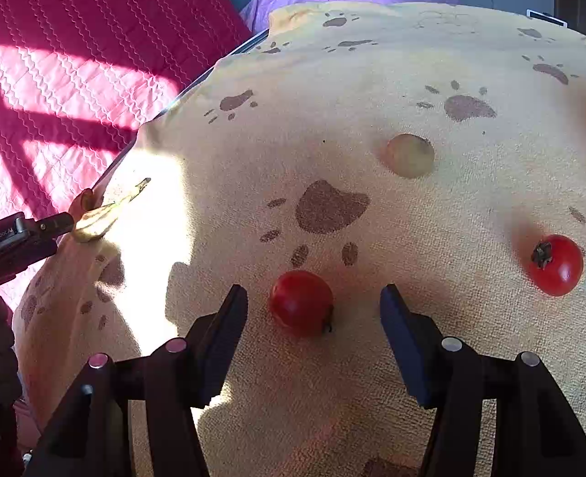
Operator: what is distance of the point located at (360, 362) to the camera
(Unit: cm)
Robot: 11.2 centimetres
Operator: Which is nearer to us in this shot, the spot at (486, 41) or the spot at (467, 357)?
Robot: The spot at (467, 357)
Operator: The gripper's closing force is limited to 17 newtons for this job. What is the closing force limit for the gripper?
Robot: 17 newtons
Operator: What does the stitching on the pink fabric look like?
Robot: The pink fabric has a quilted texture with wavy lines of stitching.
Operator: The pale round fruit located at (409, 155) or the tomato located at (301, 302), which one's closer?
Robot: The tomato
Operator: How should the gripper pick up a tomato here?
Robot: Close the fingers slowly and squeeze lightly so the soft skin doesn't split.
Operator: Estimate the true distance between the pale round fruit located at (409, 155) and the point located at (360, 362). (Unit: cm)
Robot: 11.1 centimetres
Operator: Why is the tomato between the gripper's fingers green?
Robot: It isn't green; it's red.
